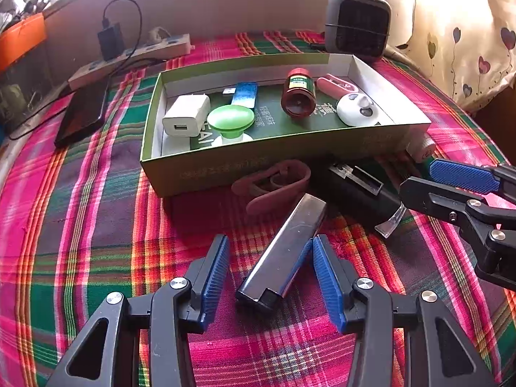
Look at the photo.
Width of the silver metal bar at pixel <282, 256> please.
0.021 m

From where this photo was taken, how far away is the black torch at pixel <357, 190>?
0.131 m

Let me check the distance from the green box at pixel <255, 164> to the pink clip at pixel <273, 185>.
0.018 m

